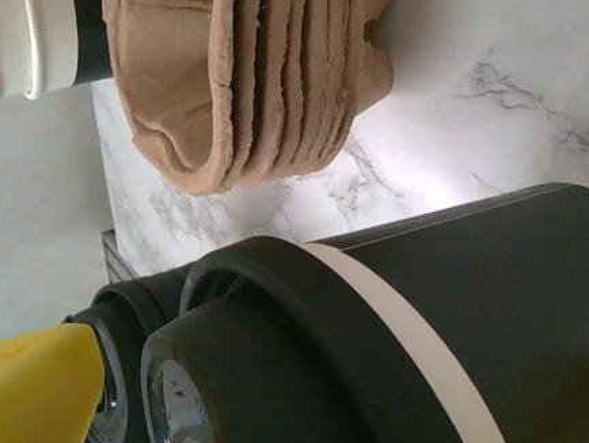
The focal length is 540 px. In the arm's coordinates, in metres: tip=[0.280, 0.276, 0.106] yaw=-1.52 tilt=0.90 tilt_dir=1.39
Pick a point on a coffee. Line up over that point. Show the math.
Coffee: at (509, 321)
Spot straight below the gripper: (362, 353)
Offset right in the picture ≈ 0.016 m
Offset up in the picture ≈ 0.006 m
Picture right, in the arm's axes = (cos(yaw), sin(yaw)) = (cos(-1.52), sin(-1.52)) = (0.051, -0.999)
Picture up, in the arm's axes = (-sin(yaw), cos(yaw)) = (0.999, 0.051)
Move = offset right · picture right + offset up · picture up = 0.016 · (0.051, -0.999) + 0.006 · (0.999, 0.051) = (0.007, -0.016) m
New position = tip + move = (0.280, 0.276) + (0.007, -0.016) = (0.287, 0.260) m
Distance to move = √(0.007² + (-0.016)²) = 0.017 m
Lined up before the move (within 0.02 m)? 0.017 < 0.02, so yes
